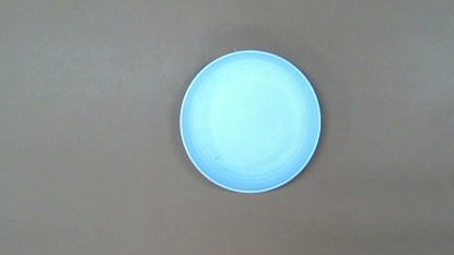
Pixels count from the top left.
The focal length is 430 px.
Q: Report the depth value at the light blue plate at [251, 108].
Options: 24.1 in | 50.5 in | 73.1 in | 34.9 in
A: 24.1 in
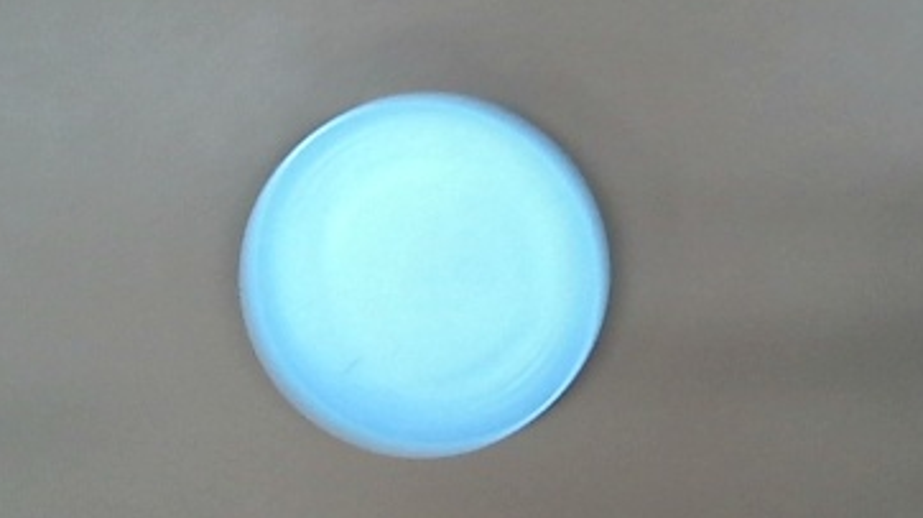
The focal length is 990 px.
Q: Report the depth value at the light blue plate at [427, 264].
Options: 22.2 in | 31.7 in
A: 22.2 in
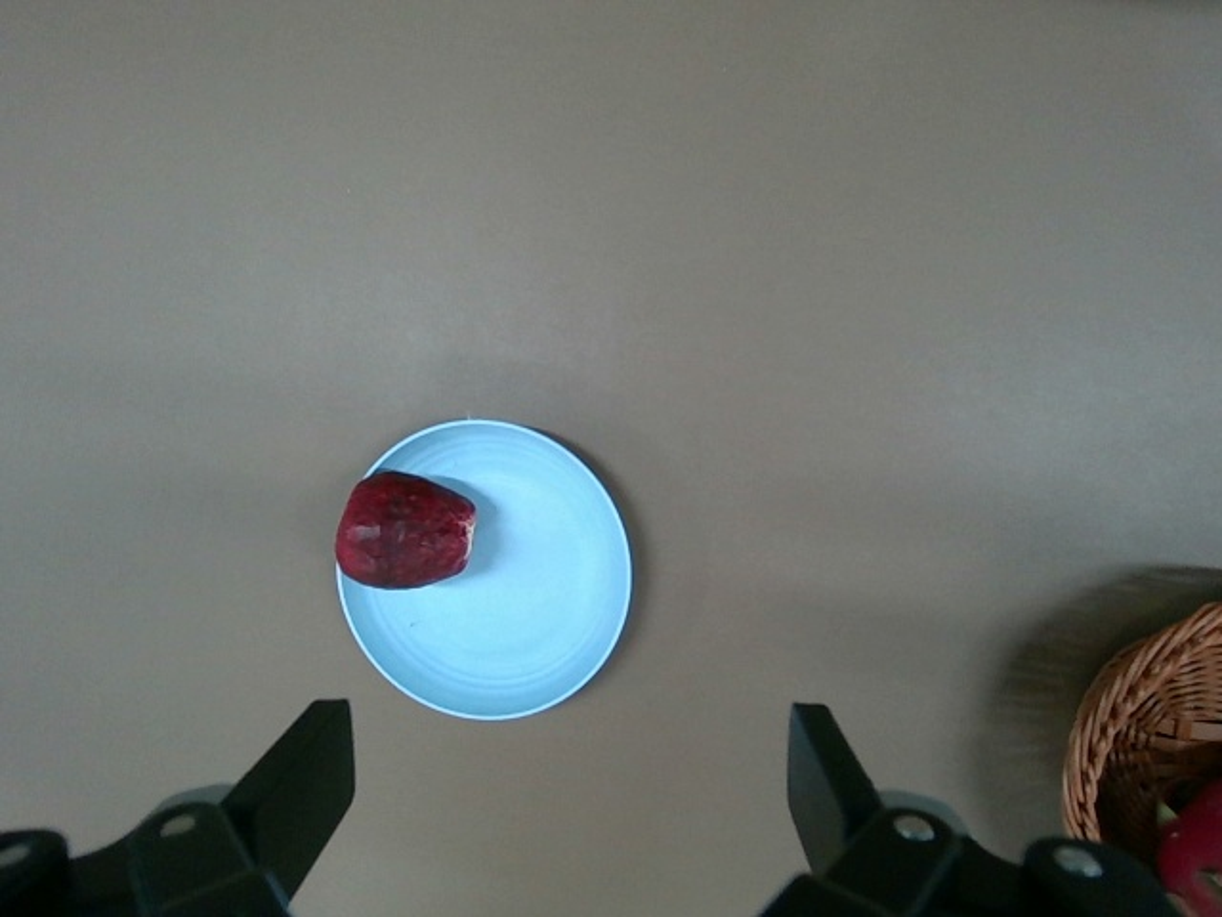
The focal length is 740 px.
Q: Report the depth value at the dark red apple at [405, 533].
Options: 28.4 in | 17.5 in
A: 17.5 in
